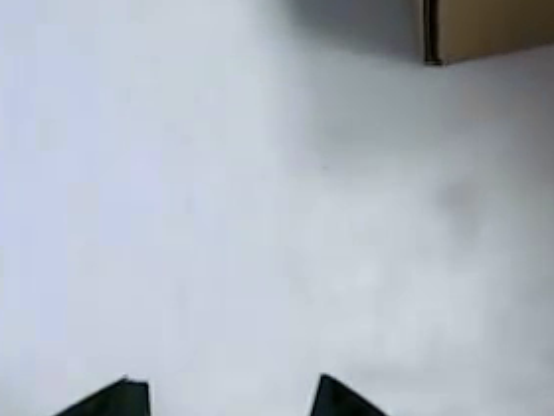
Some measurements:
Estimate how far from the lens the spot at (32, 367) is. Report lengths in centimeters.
19.5 cm or so.

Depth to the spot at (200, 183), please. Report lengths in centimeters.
21.1 cm or so.

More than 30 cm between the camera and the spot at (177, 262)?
no

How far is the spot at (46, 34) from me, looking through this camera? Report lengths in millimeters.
Maybe 241 mm.

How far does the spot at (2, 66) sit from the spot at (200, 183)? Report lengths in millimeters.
Roughly 70 mm.

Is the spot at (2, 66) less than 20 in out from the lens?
yes

